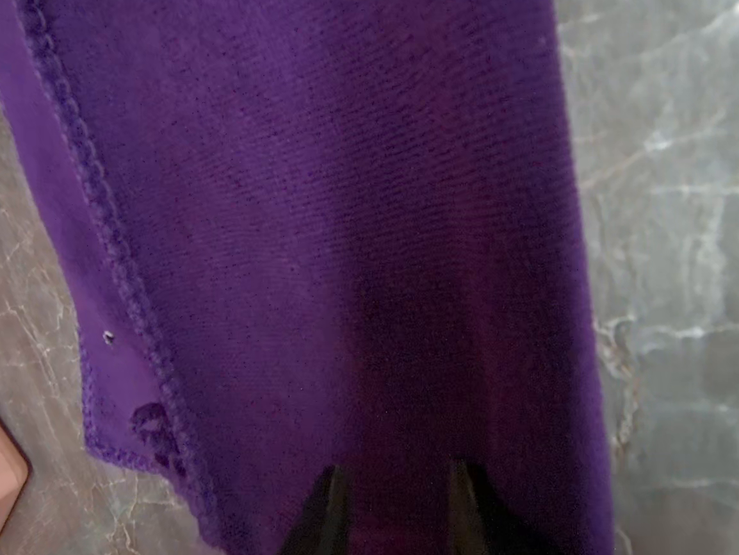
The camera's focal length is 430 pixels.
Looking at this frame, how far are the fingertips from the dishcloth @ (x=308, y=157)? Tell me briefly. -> The Euclidean distance from the gripper fingertips to the dishcloth @ (x=308, y=157) is 6.9 cm.
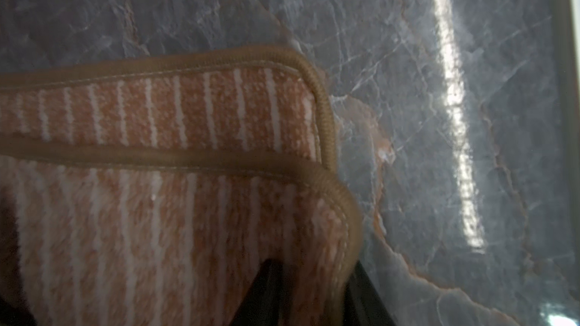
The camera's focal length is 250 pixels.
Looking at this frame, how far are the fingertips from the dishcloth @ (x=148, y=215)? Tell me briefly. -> The Euclidean distance from the gripper fingertips to the dishcloth @ (x=148, y=215) is 6.8 cm.
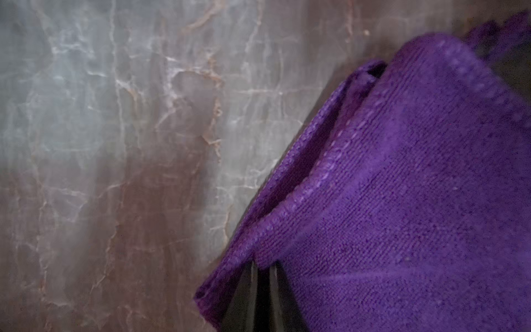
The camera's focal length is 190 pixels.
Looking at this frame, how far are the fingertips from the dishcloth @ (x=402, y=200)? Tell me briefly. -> The Euclidean distance from the gripper fingertips to the dishcloth @ (x=402, y=200) is 7.2 cm.
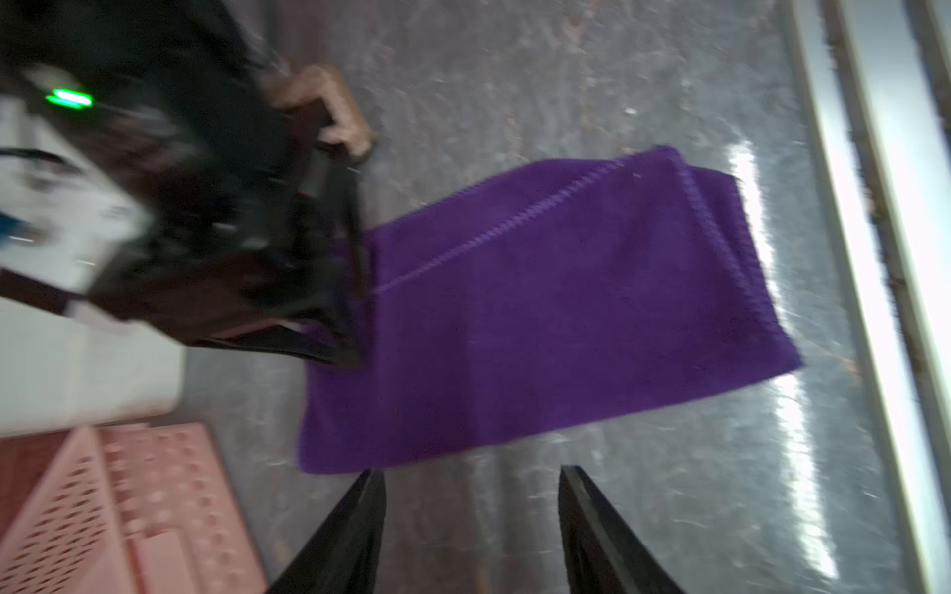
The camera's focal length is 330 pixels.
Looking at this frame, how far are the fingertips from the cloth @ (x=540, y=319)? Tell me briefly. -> The Euclidean distance from the gripper fingertips to the cloth @ (x=540, y=319) is 12.1 cm.
